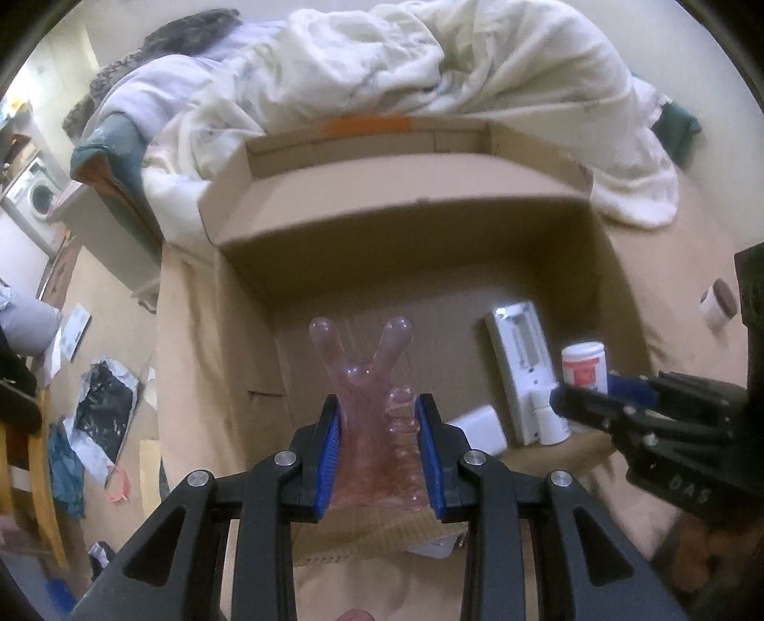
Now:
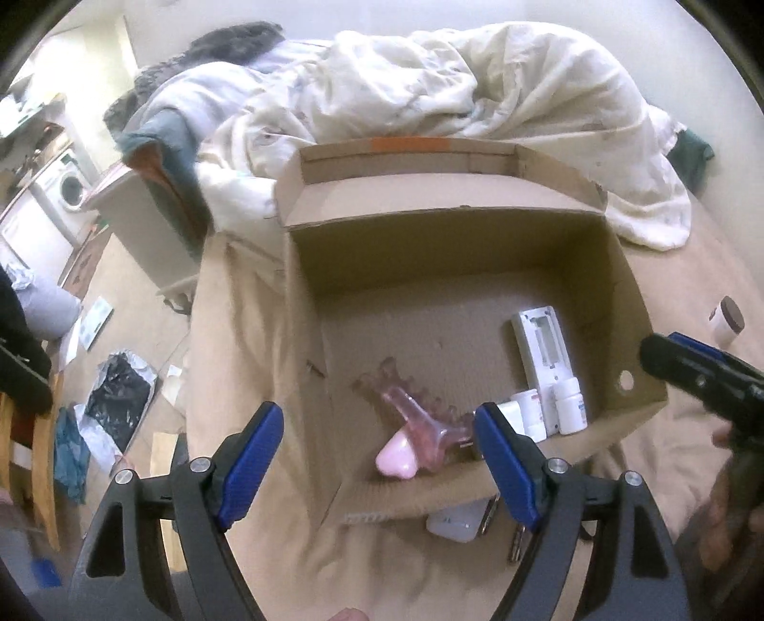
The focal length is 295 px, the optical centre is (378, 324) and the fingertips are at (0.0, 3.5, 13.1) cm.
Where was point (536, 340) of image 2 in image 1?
[513, 341]
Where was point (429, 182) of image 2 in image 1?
[388, 169]
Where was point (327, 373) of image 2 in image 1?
[285, 390]
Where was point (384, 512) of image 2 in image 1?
[346, 550]
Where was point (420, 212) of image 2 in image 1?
[368, 212]
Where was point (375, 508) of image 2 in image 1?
[337, 545]
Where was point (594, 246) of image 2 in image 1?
[576, 234]
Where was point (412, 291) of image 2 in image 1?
[374, 292]
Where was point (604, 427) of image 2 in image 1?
[589, 436]
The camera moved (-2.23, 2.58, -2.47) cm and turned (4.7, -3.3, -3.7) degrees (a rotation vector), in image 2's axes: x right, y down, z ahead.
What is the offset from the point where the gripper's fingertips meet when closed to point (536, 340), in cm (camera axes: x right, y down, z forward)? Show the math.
In image 1: (513, 341)
Lens distortion: significant, but it mostly cancels in the depth
Without the rotation = (513, 341) rotated by (-4.7, 3.3, 3.7) degrees = (533, 376)
Shift in y = 376 - 340 = 36 px
Pixels from centre = 376 - 324 = 52 px
Depth = (focal length * move down - pixels from centre * move ahead) / shift = (295 * 2.58 - 52 * (-2.47)) / 36 = (761.1 - (-128.44)) / 36 = 889.54 / 36 = 24.7 cm
Right of the camera ~ 14.7 cm
Down from the camera ~ 1.5 cm
Offset = (right, down, depth) - fingertips = (14.7, 1.5, 24.7) - (0.0, 3.5, 13.1) = (14.7, -2.0, 11.6) cm
Between the fingers? no
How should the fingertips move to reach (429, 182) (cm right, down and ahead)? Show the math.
In image 1: (388, 169)
Lens distortion: too large to triangulate
Estimated depth ~ 27.0 cm
Right of the camera ~ 5.2 cm
Down from the camera ~ -14.4 cm
Offset = (right, down, depth) - fingertips = (5.2, -14.4, 27.0) - (0.0, 3.5, 13.1) = (5.2, -17.9, 13.9) cm
Between the fingers? no
